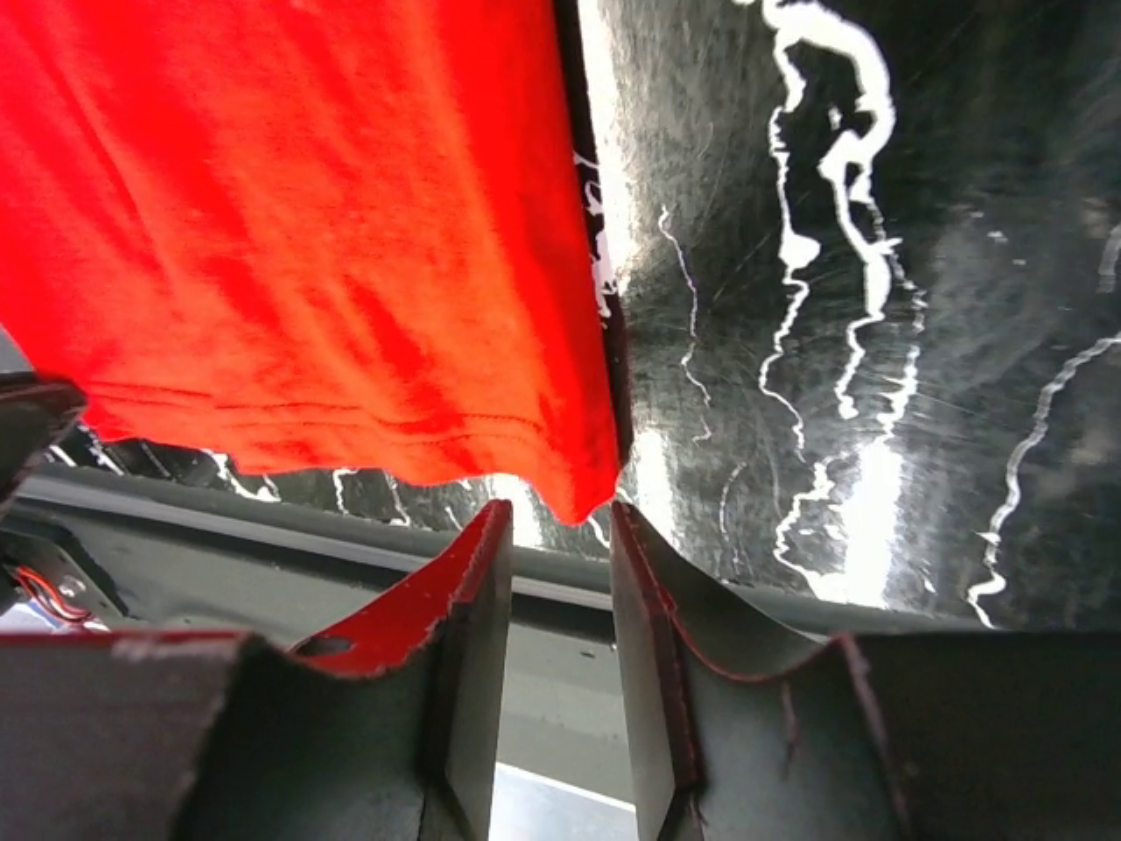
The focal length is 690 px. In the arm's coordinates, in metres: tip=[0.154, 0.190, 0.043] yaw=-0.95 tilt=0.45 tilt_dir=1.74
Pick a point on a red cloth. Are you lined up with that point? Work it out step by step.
Red cloth: pixel (293, 244)
Going straight down, the gripper lands at: (606, 439)
Offset right in the picture ≈ -0.084 m
Offset up in the picture ≈ 0.038 m
Picture right, in the arm's axes = (cos(yaw), sin(yaw)) = (cos(-0.95), sin(-0.95)) = (0.582, -0.813)
Picture up, in the arm's axes = (-sin(yaw), cos(yaw)) = (0.813, 0.582)
Move = offset right · picture right + offset up · picture up = -0.084 · (0.582, -0.813) + 0.038 · (0.813, 0.582) = (-0.018, 0.090) m
Target = tip + move = (0.154, 0.190) + (-0.018, 0.090) = (0.136, 0.280) m
Distance to move = √((-0.018)² + 0.090²) = 0.092 m
Lined up (within 0.02 m)? 0.092 ≥ 0.02, so no
